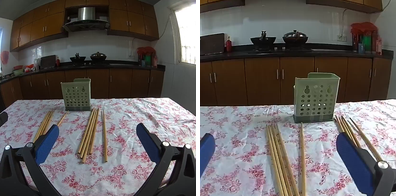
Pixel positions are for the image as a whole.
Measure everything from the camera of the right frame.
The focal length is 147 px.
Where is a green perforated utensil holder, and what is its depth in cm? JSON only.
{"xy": [315, 99], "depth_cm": 41.6}
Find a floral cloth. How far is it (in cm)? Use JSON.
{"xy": [229, 153], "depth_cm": 30.9}
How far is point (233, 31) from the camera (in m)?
1.91
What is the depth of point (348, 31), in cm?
191.1
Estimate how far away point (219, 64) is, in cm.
149.8
